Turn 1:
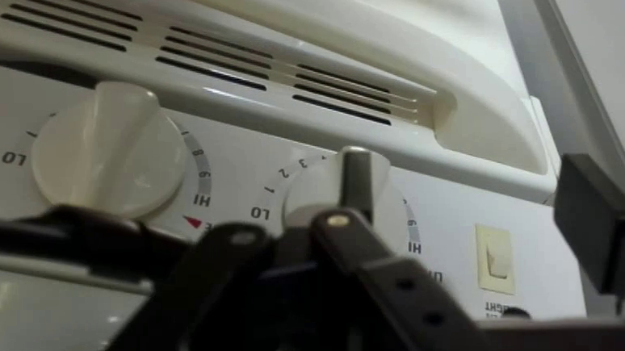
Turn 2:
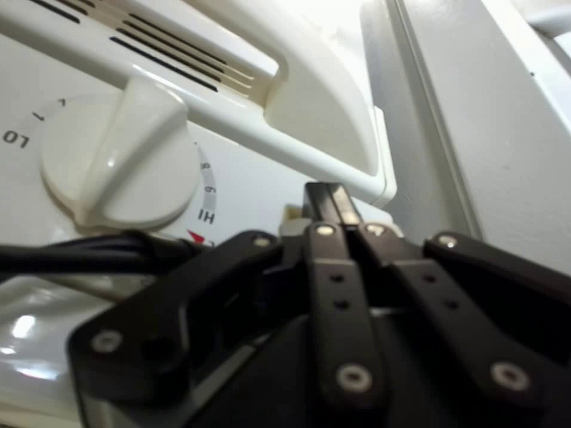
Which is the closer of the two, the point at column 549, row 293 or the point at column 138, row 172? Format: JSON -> {"result": "point at column 549, row 293"}
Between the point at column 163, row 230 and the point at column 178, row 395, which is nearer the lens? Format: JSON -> {"result": "point at column 178, row 395"}
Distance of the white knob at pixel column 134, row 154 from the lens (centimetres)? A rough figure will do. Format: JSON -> {"result_cm": 14}
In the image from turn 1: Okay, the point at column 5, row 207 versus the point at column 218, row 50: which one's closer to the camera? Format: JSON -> {"result": "point at column 5, row 207"}
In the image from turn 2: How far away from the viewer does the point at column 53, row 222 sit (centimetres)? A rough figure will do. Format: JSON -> {"result_cm": 13}
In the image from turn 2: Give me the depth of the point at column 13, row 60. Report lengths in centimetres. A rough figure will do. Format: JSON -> {"result_cm": 15}
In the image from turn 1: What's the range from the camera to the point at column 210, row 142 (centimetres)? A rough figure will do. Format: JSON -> {"result_cm": 24}
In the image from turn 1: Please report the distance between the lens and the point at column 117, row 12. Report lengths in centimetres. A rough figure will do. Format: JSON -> {"result_cm": 28}
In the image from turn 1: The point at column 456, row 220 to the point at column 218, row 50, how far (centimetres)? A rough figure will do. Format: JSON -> {"result_cm": 14}
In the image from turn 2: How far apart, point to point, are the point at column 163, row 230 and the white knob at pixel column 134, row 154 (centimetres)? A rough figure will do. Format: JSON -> {"result_cm": 3}
